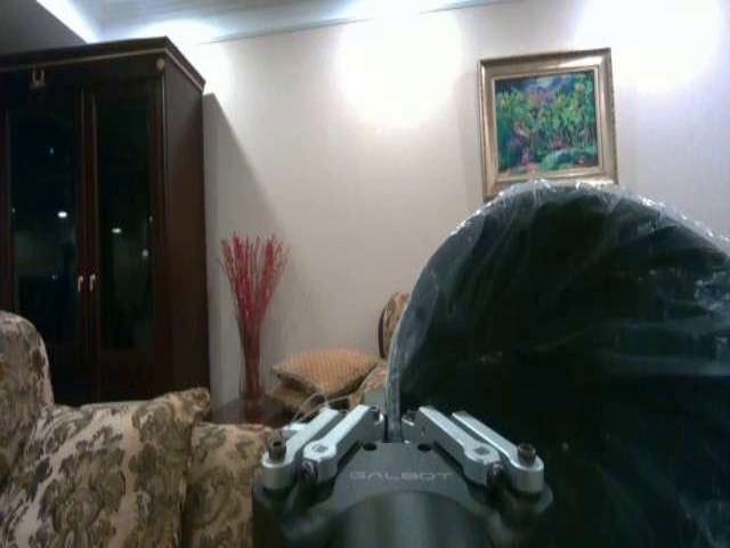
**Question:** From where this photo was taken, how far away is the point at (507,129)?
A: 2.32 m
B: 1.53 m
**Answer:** A: 2.32 m

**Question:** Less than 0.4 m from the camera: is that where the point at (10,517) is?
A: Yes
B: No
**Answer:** B: No

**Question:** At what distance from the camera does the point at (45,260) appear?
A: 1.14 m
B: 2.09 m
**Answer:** B: 2.09 m

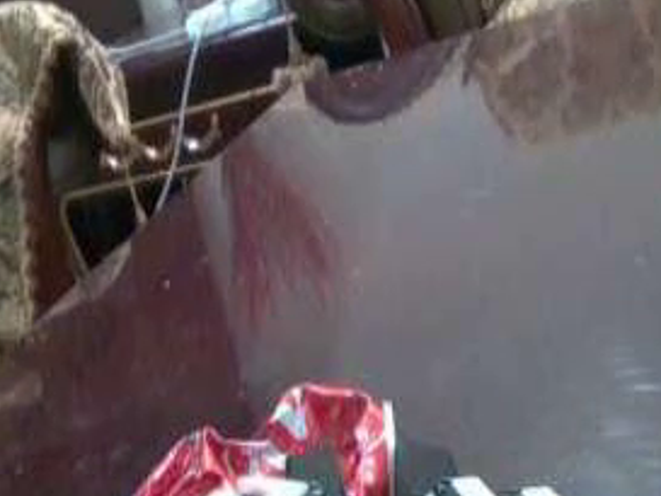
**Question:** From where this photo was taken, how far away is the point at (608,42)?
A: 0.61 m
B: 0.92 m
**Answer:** A: 0.61 m

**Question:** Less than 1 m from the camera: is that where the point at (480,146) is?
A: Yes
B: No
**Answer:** A: Yes

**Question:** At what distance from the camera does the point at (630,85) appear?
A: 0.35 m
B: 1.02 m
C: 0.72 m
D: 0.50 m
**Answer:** D: 0.50 m

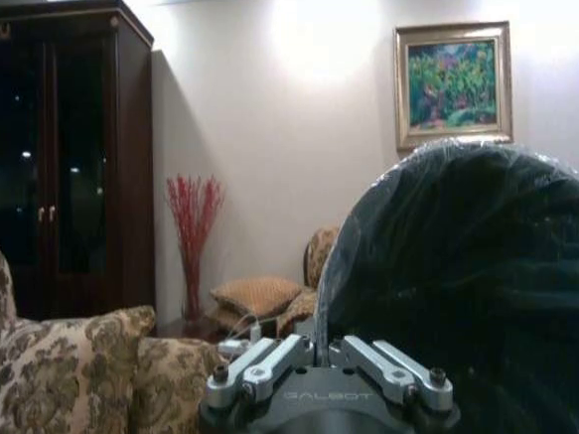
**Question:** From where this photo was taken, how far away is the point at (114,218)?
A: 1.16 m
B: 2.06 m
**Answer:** B: 2.06 m

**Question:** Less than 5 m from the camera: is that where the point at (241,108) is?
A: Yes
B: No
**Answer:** A: Yes

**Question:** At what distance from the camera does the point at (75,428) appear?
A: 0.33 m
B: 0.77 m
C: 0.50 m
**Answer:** B: 0.77 m

